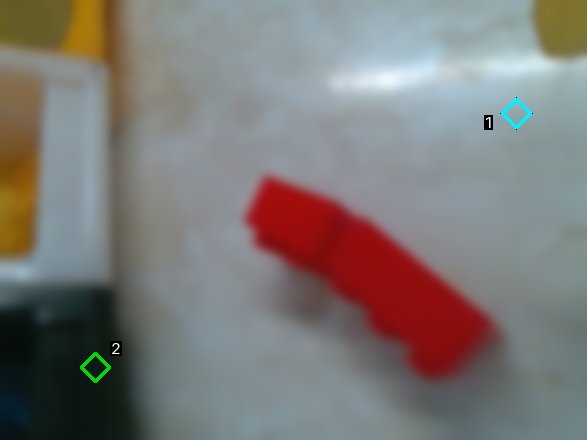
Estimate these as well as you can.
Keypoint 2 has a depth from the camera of 17.8cm.
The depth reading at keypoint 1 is 16.1cm.
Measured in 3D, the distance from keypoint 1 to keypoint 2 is 18.0cm.
